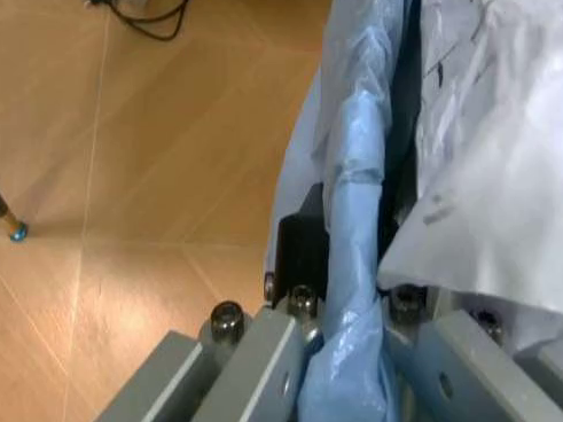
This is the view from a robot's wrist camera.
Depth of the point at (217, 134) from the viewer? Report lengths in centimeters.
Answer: ~88 cm
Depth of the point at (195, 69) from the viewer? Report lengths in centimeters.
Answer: ~90 cm
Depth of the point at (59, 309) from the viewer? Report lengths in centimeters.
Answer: ~75 cm
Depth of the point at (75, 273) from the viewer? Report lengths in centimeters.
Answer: ~77 cm
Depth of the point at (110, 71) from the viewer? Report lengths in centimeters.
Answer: ~86 cm
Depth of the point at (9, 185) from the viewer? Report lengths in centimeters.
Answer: ~78 cm
